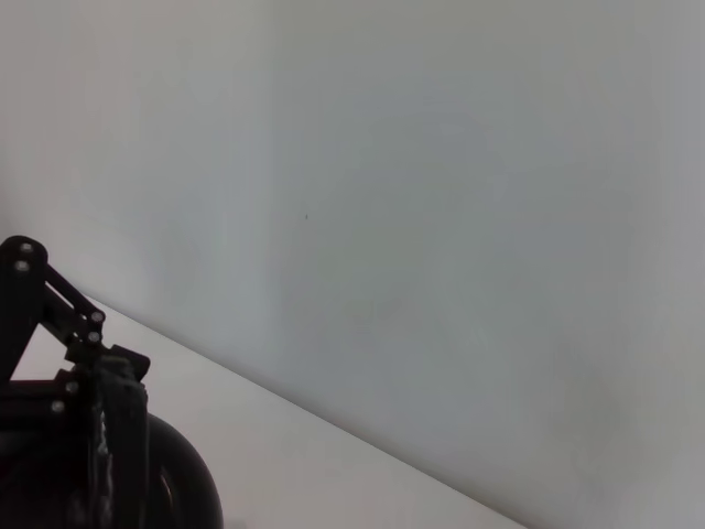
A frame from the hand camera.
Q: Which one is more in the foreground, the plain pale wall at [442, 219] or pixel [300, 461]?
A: the plain pale wall at [442, 219]
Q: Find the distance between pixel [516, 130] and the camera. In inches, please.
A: 13.2 inches
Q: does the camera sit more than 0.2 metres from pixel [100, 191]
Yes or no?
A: yes
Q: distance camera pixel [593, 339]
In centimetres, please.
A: 34.5 centimetres
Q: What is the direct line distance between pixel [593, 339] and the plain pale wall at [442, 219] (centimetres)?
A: 10.3 centimetres
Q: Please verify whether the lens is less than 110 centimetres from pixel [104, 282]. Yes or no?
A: yes
